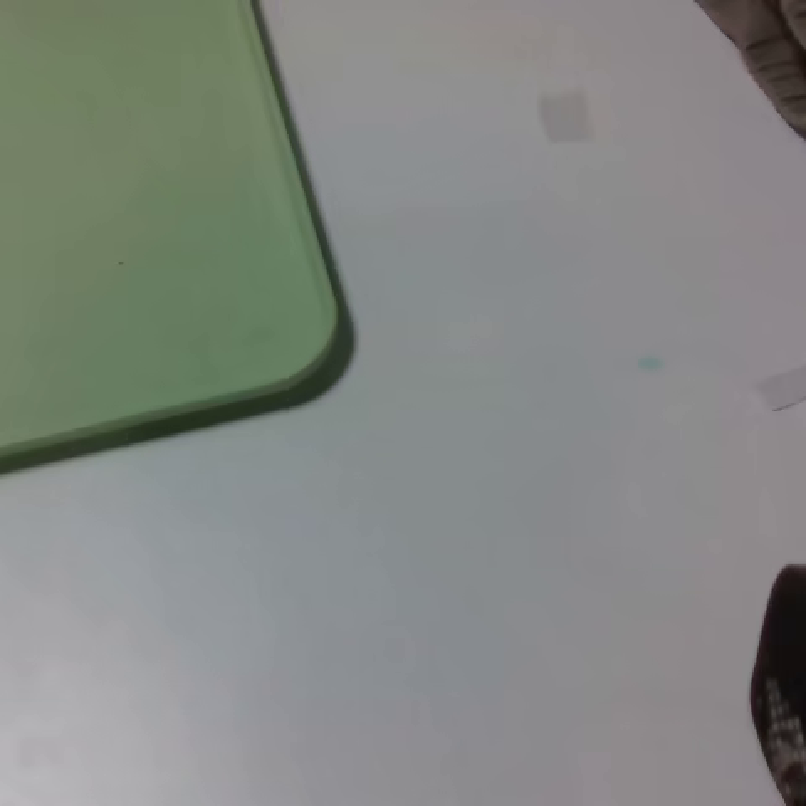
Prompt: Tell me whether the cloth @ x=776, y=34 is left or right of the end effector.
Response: The answer is right.

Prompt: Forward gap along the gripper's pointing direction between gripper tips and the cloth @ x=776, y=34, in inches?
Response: Roughly 14.4 in ahead of the tips.

